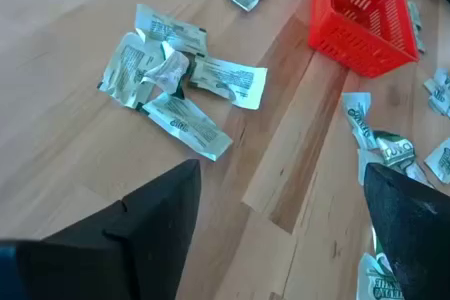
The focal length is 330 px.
is the robot's gripper to the right of the packet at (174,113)?
A: Yes
B: No
A
What is the camera-frame offset (left/right, up/down, forward/back) of the red basket at (361,34) relative to the packet at (174,113)?
A: right: 16.0 centimeters / up: 8.0 centimeters / forward: 8.7 centimeters
B: left: 16.0 centimeters / down: 8.0 centimeters / forward: 8.7 centimeters
C: left: 16.0 centimeters / up: 8.0 centimeters / forward: 8.7 centimeters
D: right: 16.0 centimeters / down: 8.0 centimeters / forward: 8.7 centimeters
A
